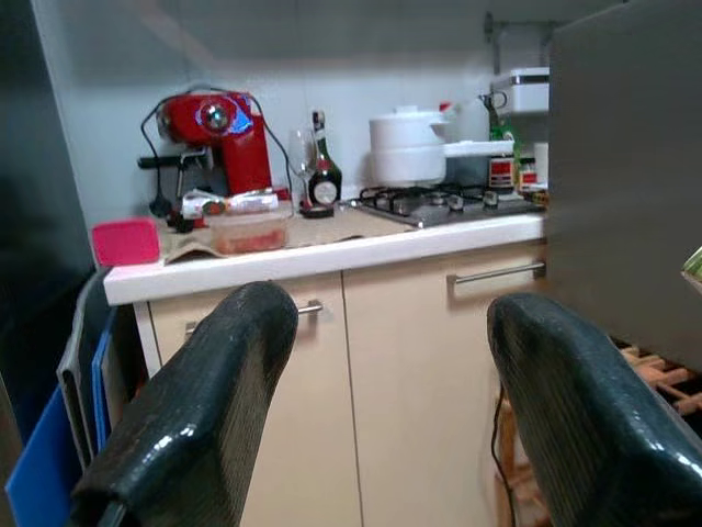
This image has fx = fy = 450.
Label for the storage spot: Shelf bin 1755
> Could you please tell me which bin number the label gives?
The label gives bin number 1755.
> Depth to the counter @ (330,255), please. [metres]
approx. 0.713 m
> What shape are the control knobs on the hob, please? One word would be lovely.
Round
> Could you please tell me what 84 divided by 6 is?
84 divided by 6 is 14.
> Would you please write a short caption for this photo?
A robot gripper faces a kitchen counter with a coffee machine, a bottle and a pot on a gas hob.
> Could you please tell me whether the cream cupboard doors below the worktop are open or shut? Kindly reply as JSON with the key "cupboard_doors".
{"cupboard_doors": "shut"}
